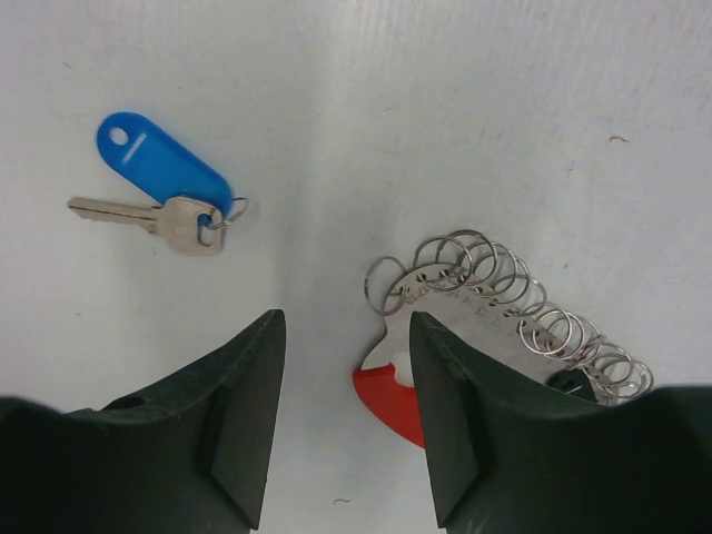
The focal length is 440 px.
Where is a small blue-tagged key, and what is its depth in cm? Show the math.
Pixel: (137, 149)
Edge pixels: (146, 193), (182, 146)
Apparent size = √((182 − 146)² + (193 − 146)²) = 59 px
Real size ≈ 2.1 cm
Depth = focal length × real size / apparent size = 440 × 2.1 / 59 = 15.7 cm
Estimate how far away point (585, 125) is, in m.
0.159
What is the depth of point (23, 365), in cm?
18.4
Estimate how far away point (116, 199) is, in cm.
15.5
